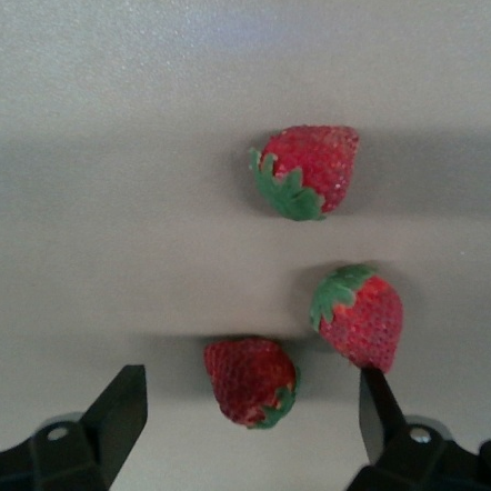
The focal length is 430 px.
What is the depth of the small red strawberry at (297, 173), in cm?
13.7
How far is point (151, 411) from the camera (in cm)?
18.6
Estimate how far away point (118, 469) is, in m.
0.126
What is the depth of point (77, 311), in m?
0.172
